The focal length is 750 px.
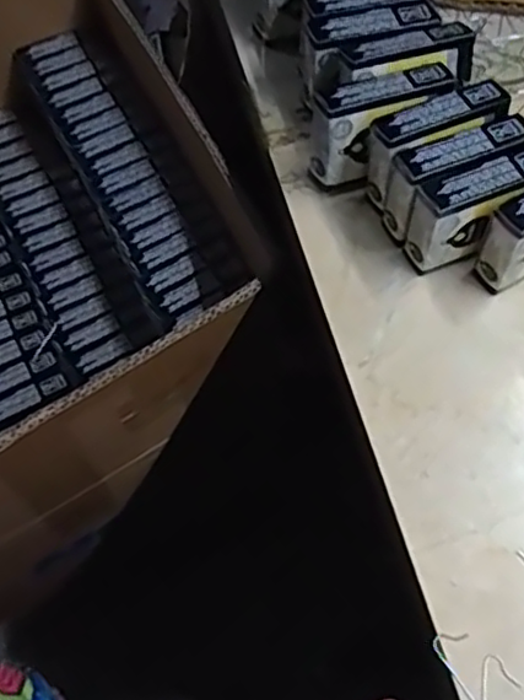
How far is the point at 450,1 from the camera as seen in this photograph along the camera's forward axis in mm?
470

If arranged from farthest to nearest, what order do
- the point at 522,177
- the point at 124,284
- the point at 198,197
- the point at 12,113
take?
the point at 12,113
the point at 124,284
the point at 198,197
the point at 522,177

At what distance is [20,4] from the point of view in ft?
2.060

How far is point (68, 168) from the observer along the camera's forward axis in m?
0.630

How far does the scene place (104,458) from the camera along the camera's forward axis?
1.698 feet

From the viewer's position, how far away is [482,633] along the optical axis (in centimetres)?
31.9

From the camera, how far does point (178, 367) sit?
0.458m

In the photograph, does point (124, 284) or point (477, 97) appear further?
point (124, 284)

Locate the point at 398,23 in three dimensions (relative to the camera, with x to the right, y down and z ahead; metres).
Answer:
(0.075, -0.179, 0.399)

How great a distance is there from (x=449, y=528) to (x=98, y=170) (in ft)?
1.236

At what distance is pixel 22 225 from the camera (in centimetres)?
61.4

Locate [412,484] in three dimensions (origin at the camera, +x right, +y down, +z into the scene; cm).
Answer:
(7.0, 6.2, 34.6)

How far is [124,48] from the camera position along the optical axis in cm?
56.8

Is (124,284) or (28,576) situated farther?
(28,576)

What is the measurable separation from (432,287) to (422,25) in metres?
0.145

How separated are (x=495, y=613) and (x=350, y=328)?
5.85 inches

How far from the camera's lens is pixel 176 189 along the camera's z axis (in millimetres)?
547

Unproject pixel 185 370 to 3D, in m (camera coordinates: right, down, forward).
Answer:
(-0.047, 0.012, 0.469)

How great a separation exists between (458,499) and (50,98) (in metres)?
0.447

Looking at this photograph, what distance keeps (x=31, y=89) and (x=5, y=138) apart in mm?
71

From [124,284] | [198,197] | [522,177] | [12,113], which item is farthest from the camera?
[12,113]

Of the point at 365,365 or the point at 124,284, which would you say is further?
the point at 124,284

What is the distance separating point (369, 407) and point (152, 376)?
5.60 inches
